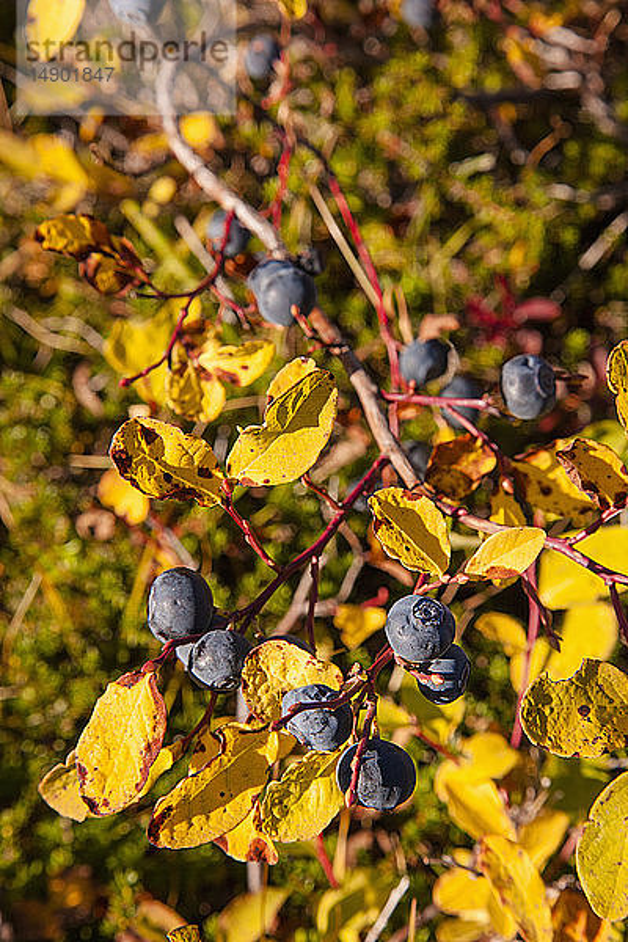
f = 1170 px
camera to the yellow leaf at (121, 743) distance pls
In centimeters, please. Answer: 13.3 cm
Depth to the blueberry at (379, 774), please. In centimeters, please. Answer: 13.4 cm
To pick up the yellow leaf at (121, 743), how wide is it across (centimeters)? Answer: 0.9 cm
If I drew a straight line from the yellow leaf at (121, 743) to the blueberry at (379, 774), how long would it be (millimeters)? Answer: 30 mm
